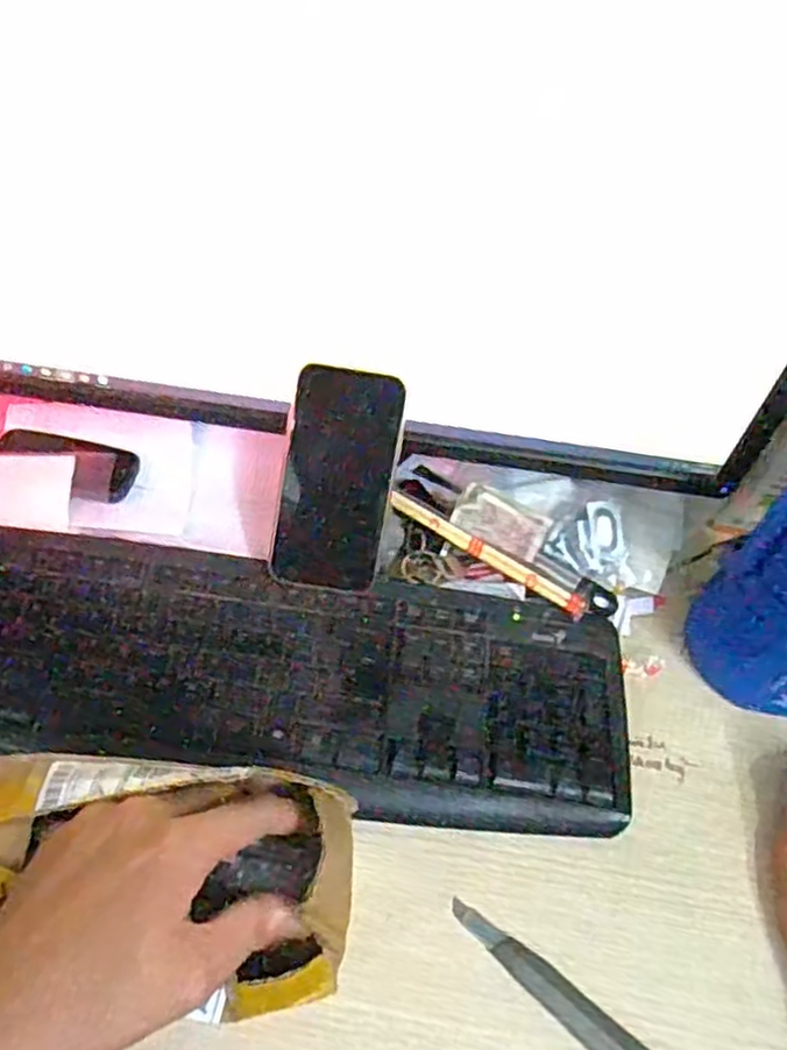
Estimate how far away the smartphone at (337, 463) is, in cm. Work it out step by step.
Edge pixels: (354, 369), (321, 587)
Physical size parallel to the image plane ~ 14.6 cm
Size in the image = sqrt((354 - 321)**2 + (587 - 369)**2) = 220 px
Focal length ~ 790 px
Depth = focal length * physical size / size in the image = 790 * 14.6 / 220 = 52.4 cm
